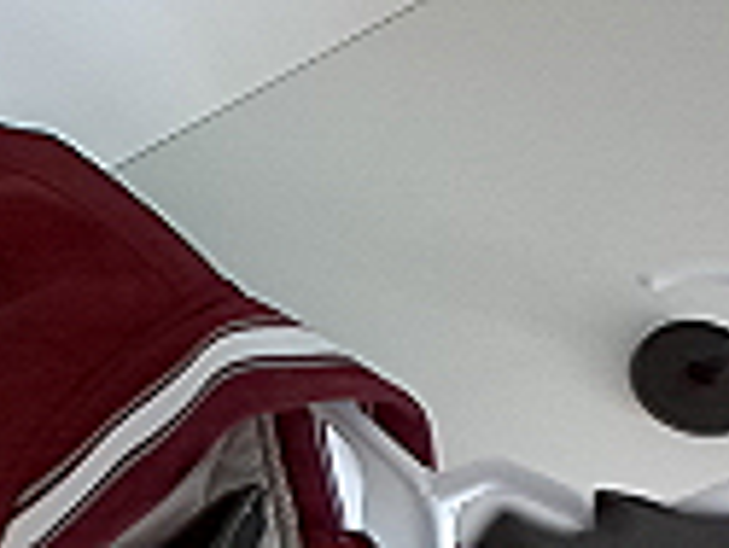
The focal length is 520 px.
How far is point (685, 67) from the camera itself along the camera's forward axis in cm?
31.2

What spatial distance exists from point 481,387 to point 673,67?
216 mm

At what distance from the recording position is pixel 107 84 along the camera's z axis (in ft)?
0.978

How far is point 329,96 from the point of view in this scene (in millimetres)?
335

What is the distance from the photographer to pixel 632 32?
1.066 feet

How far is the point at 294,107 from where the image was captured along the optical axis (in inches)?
13.17

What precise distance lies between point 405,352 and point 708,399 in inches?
5.28

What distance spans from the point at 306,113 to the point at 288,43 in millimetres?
47

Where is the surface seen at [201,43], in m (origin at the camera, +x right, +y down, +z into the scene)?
(-0.097, -0.137, 0.309)

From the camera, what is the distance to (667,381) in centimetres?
24.5

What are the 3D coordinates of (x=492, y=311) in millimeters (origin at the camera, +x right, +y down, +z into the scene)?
(65, 20, 272)

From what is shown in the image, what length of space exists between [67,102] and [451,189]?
0.745 ft

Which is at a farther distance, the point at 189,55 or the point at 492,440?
the point at 189,55

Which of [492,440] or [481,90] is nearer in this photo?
[492,440]

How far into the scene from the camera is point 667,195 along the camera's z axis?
0.285 metres

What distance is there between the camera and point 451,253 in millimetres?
287

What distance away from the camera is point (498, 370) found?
0.857 feet

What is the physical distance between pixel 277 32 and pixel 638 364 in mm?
274

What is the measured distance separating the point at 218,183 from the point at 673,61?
27.3 centimetres

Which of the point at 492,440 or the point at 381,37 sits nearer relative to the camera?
the point at 492,440

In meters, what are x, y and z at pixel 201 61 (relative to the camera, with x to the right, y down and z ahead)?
(-0.099, -0.130, 0.315)
